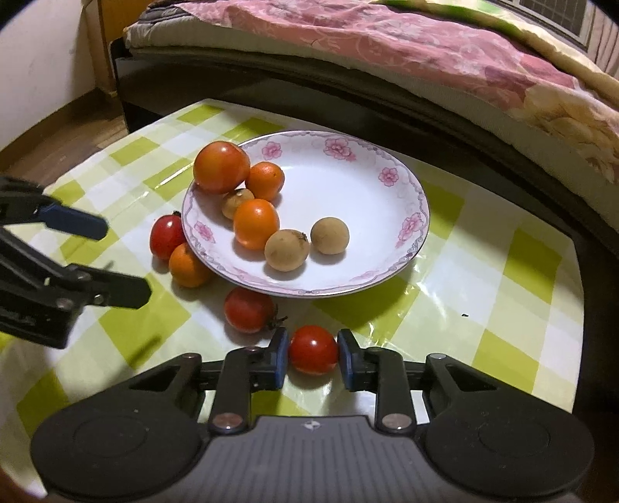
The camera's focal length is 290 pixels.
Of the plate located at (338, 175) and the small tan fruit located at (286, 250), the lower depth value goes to the small tan fruit.
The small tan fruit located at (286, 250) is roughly 29 millimetres across.
